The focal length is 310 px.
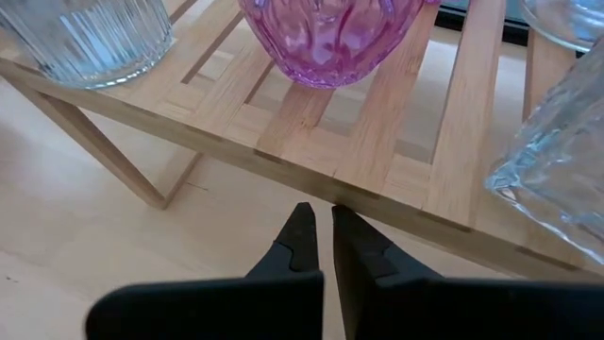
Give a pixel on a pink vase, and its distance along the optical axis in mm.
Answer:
(326, 39), 99 mm

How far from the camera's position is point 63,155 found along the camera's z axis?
12.24 inches

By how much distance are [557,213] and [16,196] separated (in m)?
0.401

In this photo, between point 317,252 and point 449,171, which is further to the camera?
point 449,171

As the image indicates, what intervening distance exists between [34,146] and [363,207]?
0.369 metres

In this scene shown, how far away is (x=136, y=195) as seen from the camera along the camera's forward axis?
0.285m

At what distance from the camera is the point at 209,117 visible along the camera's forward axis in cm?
11.4

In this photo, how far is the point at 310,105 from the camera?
115mm

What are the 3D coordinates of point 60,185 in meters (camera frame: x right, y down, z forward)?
(-0.232, 0.016, 0.292)

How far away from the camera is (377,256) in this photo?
66mm

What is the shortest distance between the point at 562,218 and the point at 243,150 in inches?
4.11

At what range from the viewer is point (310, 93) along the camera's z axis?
118 mm

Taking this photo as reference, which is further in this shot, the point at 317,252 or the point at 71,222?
the point at 71,222

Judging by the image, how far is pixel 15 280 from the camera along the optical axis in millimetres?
250

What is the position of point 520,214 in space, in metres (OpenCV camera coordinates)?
(0.071, 0.015, 0.098)

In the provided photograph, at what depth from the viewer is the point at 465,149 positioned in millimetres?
108

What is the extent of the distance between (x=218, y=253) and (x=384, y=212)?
0.616ft
